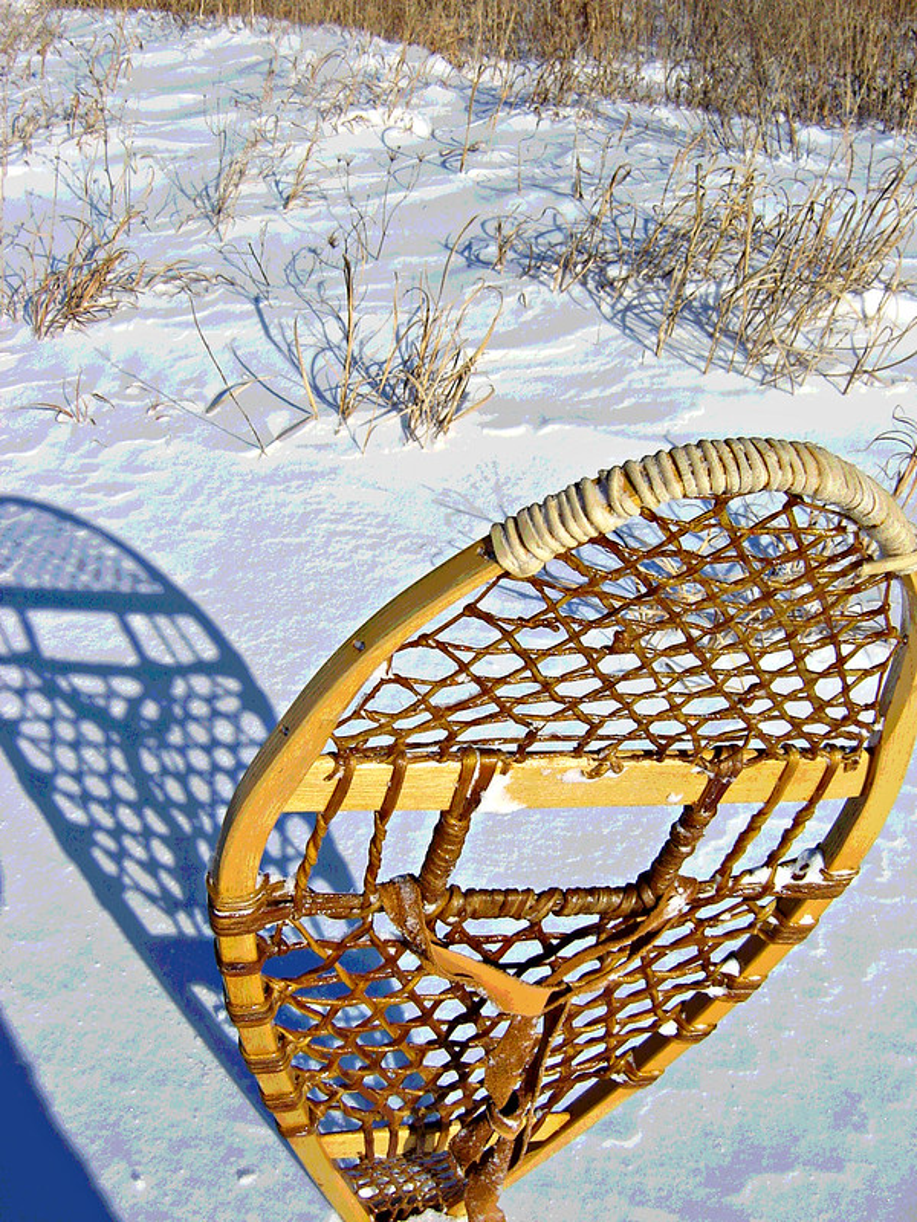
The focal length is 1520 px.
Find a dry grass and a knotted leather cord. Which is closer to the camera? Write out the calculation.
Dry grass: pixel (399, 359), depth ≈ 181.0 cm
Knotted leather cord: pixel (456, 822), depth ≈ 86.9 cm
Depths: 86.9 < 181.0
Closer: knotted leather cord
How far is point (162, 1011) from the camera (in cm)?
115.3
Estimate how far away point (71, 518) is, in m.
1.55
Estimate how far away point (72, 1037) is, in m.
1.12
